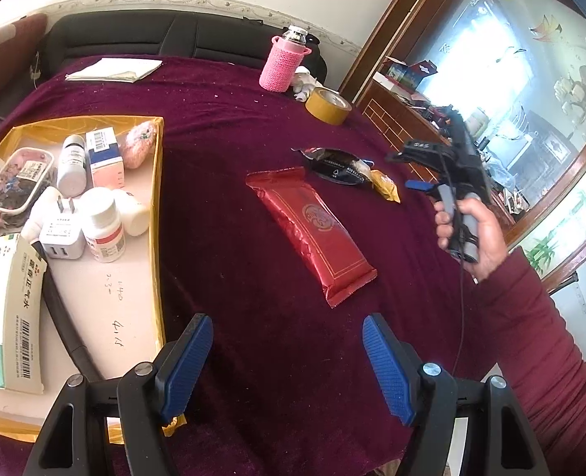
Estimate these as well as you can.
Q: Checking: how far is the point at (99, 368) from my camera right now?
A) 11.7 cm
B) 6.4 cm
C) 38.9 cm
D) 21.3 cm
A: A
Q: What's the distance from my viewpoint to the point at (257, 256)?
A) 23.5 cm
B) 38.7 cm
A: A
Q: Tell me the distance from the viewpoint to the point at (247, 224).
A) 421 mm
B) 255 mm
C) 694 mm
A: B
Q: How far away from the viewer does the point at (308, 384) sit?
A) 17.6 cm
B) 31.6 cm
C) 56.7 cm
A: A
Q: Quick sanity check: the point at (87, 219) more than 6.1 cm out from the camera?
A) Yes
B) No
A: A
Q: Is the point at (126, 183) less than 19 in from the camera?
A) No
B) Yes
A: B
